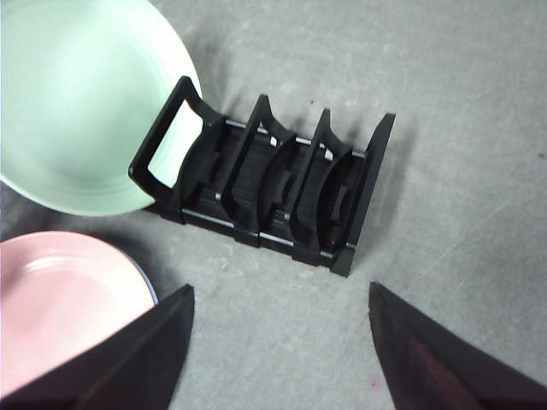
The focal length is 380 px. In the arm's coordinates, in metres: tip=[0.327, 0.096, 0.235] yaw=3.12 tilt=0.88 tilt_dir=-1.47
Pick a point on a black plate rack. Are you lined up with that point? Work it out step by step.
Black plate rack: at (259, 184)
Spot straight below the gripper: (315, 369)
Error right in the picture ≈ -0.041 m
Error up in the picture ≈ 0.142 m
Picture right, in the arm's axes = (cos(yaw), sin(yaw)) = (cos(3.12), sin(3.12)) = (-1.000, 0.022)
Picture up, in the arm's axes = (-sin(yaw), cos(yaw)) = (-0.022, -1.000)
Move = error right × picture right + error up × picture up = -0.041 × (-1.000, 0.022) + 0.142 × (-0.022, -1.000) = (0.038, -0.143) m
New position = tip + move = (0.327, 0.096) + (0.038, -0.143) = (0.365, -0.047) m
Distance to move = √(0.038² + (-0.143)²) = 0.148 m
Lined up (within 0.02 m)? 0.148 ≥ 0.02, so no
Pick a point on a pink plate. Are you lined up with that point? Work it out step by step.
Pink plate: at (71, 289)
Spot straight below the gripper: (315, 369)
Error right in the picture ≈ -0.214 m
Error up in the picture ≈ 0.063 m
Picture right, in the arm's axes = (cos(yaw), sin(yaw)) = (cos(3.12), sin(3.12)) = (-1.000, 0.022)
Picture up, in the arm's axes = (-sin(yaw), cos(yaw)) = (-0.022, -1.000)
Move = error right × picture right + error up × picture up = -0.214 × (-1.000, 0.022) + 0.063 × (-0.022, -1.000) = (0.213, -0.068) m
New position = tip + move = (0.327, 0.096) + (0.213, -0.068) = (0.540, 0.028) m
Distance to move = √(0.213² + (-0.068)²) = 0.224 m
Lined up (within 0.02 m)? 0.224 ≥ 0.02, so no
